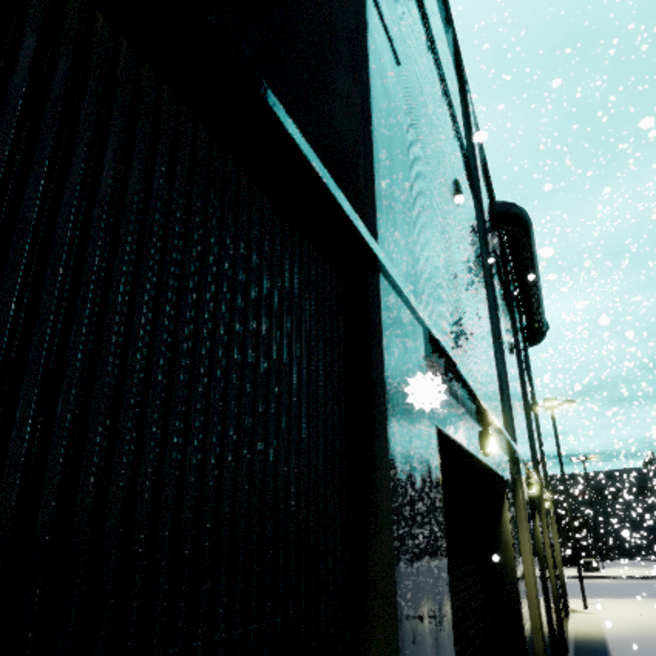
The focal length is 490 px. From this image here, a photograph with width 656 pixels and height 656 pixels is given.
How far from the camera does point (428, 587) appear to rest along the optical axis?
257 centimetres

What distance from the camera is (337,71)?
3453 mm

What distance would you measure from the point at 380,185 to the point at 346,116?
0.53m

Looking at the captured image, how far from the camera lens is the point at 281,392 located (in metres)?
1.98

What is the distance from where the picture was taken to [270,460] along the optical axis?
1.81m

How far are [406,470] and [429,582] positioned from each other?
25.6 inches

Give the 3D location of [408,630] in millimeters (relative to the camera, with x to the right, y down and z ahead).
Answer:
(371, 1394, 2178)

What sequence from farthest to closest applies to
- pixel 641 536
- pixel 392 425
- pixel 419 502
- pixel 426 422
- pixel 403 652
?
pixel 641 536, pixel 426 422, pixel 419 502, pixel 392 425, pixel 403 652

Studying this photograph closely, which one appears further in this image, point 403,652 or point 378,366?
point 378,366

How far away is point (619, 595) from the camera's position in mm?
27928

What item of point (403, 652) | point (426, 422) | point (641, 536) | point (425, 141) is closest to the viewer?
point (403, 652)

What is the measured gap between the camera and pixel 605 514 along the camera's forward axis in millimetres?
61392

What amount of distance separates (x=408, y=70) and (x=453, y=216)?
236 centimetres

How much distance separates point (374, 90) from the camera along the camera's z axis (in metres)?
3.43

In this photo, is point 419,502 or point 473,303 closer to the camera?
point 419,502

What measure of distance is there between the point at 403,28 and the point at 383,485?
20.3 feet

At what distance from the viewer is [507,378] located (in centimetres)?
1002

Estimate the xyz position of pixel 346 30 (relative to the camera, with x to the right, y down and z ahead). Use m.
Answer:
(0.14, -2.07, 3.57)

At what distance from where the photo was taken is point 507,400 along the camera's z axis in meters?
9.83

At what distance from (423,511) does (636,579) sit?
44.2 m

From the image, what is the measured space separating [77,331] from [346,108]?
263 cm

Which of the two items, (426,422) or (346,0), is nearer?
(426,422)

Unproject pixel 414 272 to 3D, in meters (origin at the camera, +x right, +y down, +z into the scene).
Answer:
(0.64, -0.40, 3.60)
